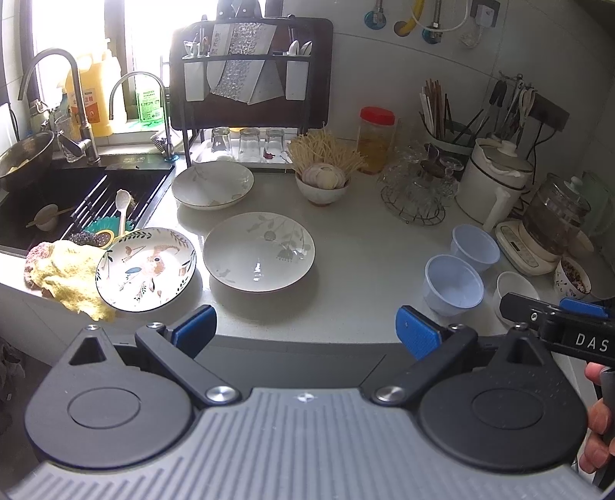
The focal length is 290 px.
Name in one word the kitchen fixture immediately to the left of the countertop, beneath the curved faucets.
Sink
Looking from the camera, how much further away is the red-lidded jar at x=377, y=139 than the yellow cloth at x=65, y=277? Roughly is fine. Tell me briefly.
About 320 millimetres further away.
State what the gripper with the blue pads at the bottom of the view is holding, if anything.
Nothing, it is empty.
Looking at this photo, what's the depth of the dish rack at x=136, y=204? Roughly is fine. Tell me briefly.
Looks like 708 millimetres.
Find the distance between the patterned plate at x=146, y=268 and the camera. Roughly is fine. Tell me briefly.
The patterned plate at x=146, y=268 sits about 447 millimetres away.
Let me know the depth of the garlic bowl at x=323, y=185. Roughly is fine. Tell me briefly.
It's 566 millimetres away.
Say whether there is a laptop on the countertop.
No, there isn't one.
